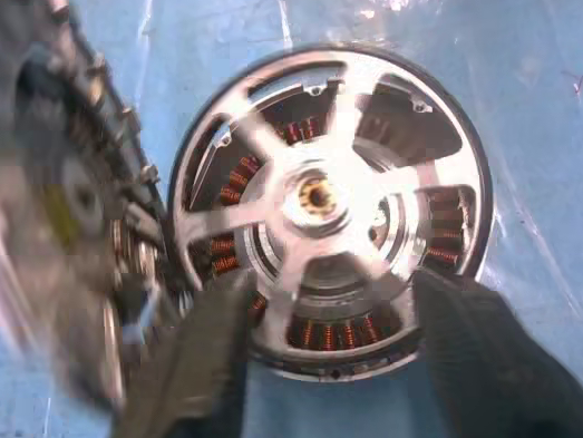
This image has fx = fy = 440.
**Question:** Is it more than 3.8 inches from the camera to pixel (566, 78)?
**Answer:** yes

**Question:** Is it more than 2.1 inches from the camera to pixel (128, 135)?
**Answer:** yes

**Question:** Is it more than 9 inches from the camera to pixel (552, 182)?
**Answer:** no

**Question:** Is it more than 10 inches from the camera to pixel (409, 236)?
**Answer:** no

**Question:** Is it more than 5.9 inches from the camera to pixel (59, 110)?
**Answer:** no

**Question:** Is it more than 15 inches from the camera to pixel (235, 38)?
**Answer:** no

